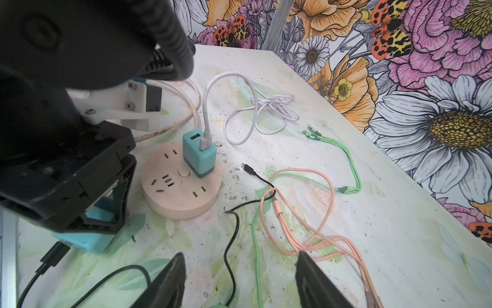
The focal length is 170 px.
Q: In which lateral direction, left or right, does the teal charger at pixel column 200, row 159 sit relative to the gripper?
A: left
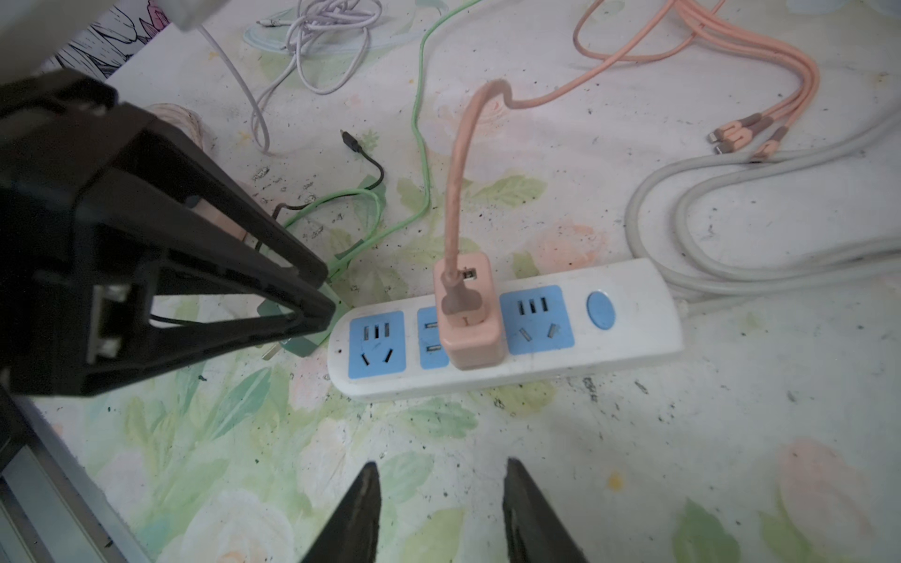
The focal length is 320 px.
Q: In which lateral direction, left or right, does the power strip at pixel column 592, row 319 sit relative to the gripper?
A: right
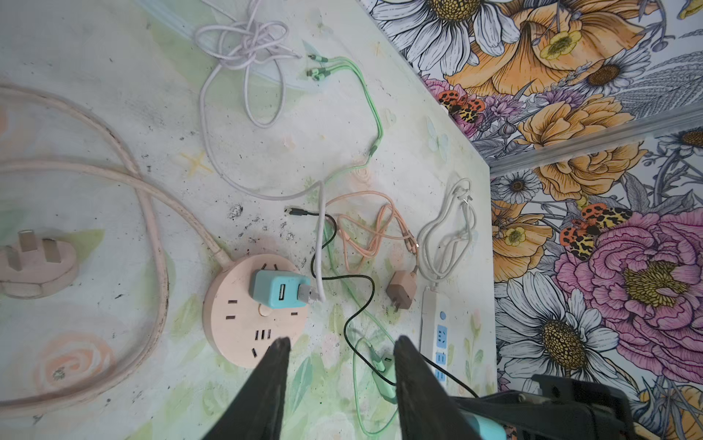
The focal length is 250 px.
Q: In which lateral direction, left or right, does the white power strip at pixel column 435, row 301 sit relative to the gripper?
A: right
